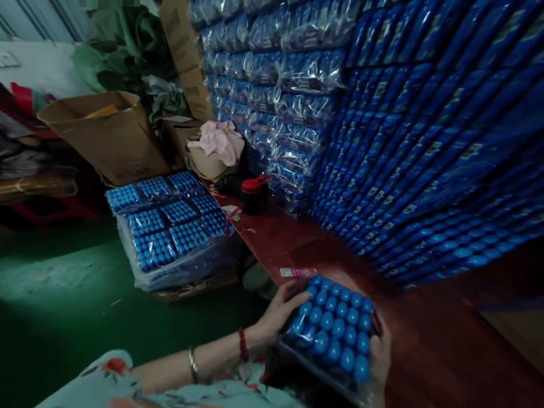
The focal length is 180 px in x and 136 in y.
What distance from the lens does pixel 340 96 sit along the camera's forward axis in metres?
0.348

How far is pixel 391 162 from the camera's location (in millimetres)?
347

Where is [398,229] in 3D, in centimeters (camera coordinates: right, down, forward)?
(25.5, 6.9, 40.8)

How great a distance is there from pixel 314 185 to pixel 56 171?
1.579m

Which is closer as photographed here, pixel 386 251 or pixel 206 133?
pixel 386 251

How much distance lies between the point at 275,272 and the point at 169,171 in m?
0.884

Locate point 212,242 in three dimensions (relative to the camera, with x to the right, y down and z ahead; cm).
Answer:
(-22.9, 19.5, 66.1)

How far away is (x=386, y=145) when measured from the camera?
34.0 cm

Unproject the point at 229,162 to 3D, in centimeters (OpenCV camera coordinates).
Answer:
(-14.1, -18.3, 56.9)

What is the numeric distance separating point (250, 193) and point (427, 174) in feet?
1.243

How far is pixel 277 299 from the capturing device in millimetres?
357

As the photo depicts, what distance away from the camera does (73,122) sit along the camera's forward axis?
1.850ft

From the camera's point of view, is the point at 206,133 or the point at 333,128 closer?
the point at 333,128

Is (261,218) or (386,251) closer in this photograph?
(386,251)

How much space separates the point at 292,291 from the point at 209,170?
59.9 cm

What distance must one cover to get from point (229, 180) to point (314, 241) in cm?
39.1

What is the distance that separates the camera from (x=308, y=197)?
0.589m

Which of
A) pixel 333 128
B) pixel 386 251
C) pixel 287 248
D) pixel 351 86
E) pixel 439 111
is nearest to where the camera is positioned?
pixel 439 111

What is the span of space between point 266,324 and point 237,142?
2.004ft

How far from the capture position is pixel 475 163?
303 millimetres

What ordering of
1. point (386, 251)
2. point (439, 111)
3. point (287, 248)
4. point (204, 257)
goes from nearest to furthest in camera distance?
1. point (439, 111)
2. point (386, 251)
3. point (287, 248)
4. point (204, 257)

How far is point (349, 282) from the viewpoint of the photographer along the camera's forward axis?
0.478 metres

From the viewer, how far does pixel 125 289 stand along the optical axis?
2.925 ft
